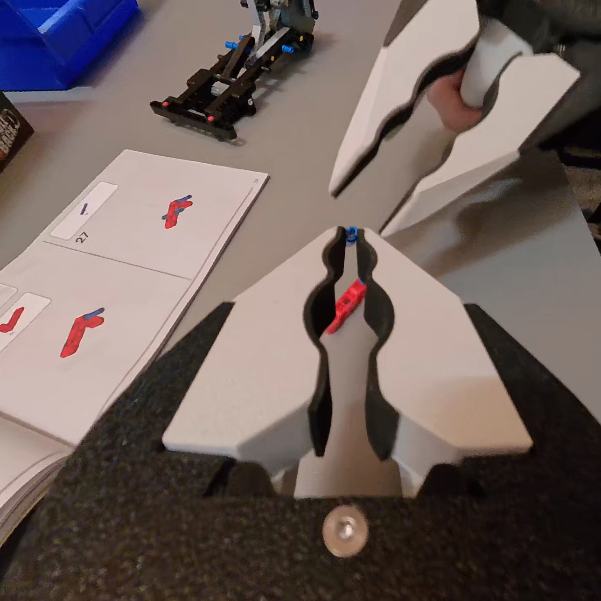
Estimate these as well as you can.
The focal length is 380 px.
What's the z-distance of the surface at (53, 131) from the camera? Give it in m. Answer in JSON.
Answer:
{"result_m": 0.344}
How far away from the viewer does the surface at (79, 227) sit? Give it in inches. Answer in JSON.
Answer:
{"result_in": 10.8}
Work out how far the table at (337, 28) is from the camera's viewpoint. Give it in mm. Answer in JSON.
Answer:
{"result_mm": 382}
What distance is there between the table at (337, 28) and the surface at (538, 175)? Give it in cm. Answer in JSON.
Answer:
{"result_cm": 28.4}
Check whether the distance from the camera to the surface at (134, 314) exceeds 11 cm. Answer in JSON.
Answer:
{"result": true}
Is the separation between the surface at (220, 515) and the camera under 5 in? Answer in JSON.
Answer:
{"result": true}
